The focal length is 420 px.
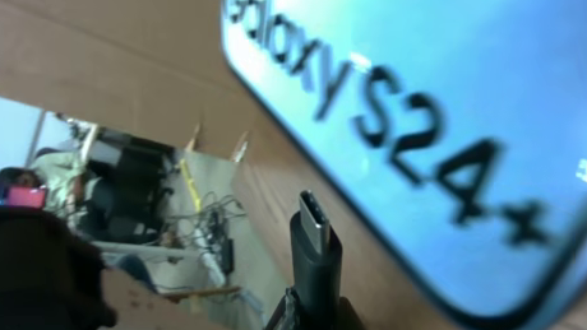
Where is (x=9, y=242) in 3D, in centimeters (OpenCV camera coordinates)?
(-15.3, 4.2, 23.5)

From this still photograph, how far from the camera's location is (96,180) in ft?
10.538

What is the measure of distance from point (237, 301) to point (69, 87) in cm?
182.3

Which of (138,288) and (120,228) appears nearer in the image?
(138,288)

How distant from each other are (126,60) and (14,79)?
0.164m

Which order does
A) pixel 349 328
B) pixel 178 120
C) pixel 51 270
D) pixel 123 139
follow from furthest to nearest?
pixel 123 139
pixel 178 120
pixel 51 270
pixel 349 328

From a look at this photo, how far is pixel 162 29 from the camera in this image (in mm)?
723

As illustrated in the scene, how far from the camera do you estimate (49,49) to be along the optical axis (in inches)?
26.35

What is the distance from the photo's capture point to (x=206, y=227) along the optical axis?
2.786 metres

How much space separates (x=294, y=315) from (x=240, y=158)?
828 mm

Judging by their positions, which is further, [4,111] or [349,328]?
[4,111]

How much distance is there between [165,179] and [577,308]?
3.570m

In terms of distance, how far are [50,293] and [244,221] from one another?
2.265 metres

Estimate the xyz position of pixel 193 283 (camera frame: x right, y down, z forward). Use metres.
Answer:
(-0.630, 0.758, 2.696)

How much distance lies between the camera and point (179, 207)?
3.296 meters

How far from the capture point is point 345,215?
587 mm

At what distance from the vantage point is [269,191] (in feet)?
2.529

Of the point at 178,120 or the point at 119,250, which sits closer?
the point at 178,120

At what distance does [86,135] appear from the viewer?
3.339 m

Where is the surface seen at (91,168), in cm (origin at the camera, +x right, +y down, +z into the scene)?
(-155.9, 3.0, 333.9)

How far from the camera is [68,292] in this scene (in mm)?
230

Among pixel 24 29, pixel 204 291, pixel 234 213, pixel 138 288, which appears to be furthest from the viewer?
pixel 234 213

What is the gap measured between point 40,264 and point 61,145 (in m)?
3.571
